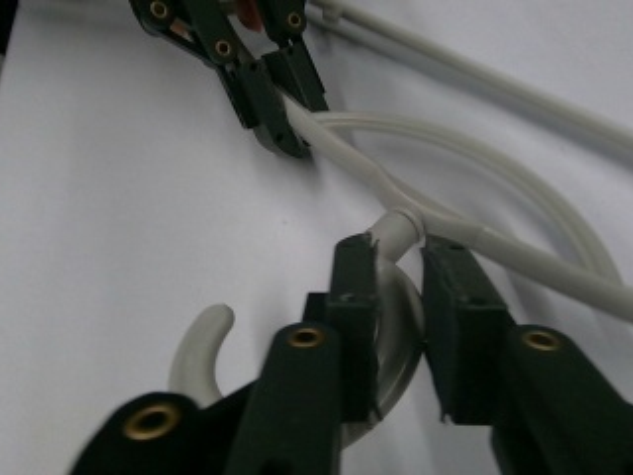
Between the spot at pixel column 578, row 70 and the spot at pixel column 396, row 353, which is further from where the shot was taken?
spot at pixel column 578, row 70
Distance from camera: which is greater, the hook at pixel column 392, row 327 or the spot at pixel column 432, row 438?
spot at pixel column 432, row 438
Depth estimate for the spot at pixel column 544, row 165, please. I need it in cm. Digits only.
17.9
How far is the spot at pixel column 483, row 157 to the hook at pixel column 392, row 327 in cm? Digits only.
11.1
